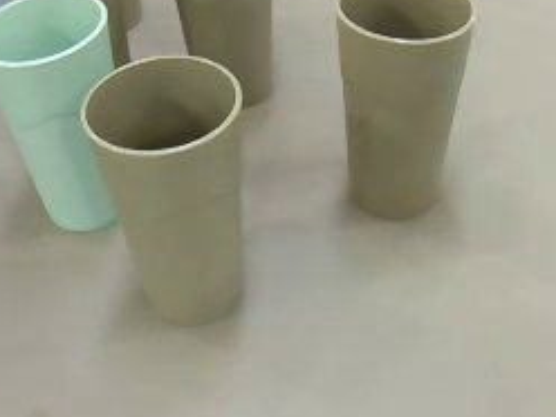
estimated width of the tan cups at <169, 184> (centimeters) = 7.4
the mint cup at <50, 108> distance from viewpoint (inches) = 19.7
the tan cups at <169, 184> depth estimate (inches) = 16.7
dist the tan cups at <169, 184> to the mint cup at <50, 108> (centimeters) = 12.5
